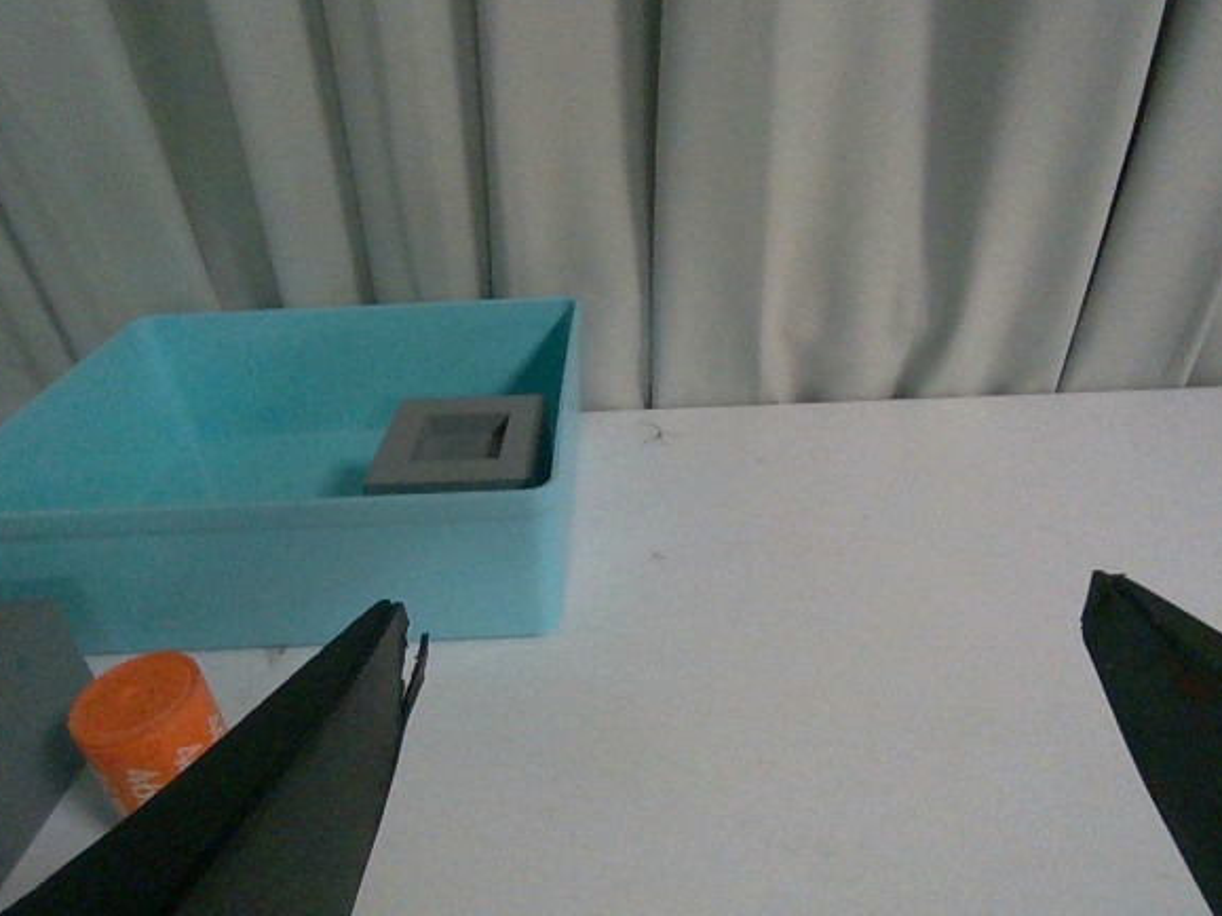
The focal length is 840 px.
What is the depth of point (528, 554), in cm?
41.8
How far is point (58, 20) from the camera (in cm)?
49.5
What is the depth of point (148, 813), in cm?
6.6
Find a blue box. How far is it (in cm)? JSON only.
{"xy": [121, 478], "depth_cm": 54.8}
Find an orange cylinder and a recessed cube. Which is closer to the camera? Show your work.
Orange cylinder: at (144, 716), depth ≈ 31.6 cm
Recessed cube: at (444, 442), depth ≈ 48.9 cm
Comparison: 31.6 < 48.9
Closer: orange cylinder
